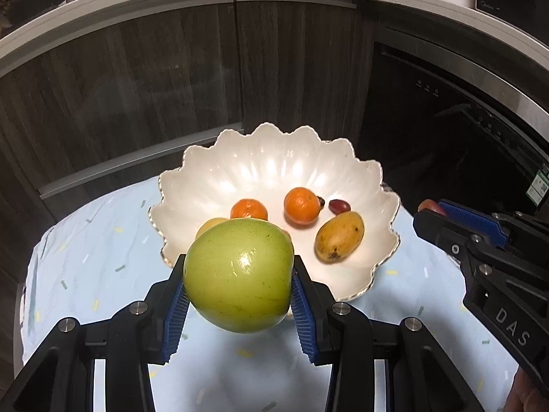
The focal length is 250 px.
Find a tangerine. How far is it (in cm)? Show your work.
Position in the image: (247, 208)
Opposite edges: (232, 208), (266, 210)
Apparent size = sqrt((266 - 232)^2 + (210 - 208)^2) = 34 px
True size ≈ 4.1 cm
Depth = focal length * true size / apparent size = 250 * 4.1 / 34 = 30.1 cm
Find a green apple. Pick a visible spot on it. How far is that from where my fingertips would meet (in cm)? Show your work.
Where the fingertips would meet: at (238, 263), depth ≈ 13.1 cm
Green apple: at (238, 266), depth ≈ 8.3 cm
Ahead = object depth - fingertip depth = 8.3 - 13.1 = -4.8 cm
Right of the fingertips ≈ 0.0 cm
Down from the fingertips ≈ -1.1 cm
Total distance = sqrt(ahead^2 + right^2 + down^2) = sqrt((-4.8)^2 + 0.0^2 + (-1.1)^2) = 4.9 cm
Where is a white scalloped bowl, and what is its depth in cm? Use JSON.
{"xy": [259, 165], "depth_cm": 37.8}
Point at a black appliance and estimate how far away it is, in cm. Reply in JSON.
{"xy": [449, 130], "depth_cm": 43.0}
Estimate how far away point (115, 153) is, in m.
0.55
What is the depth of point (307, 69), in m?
0.58
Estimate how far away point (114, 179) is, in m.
0.59
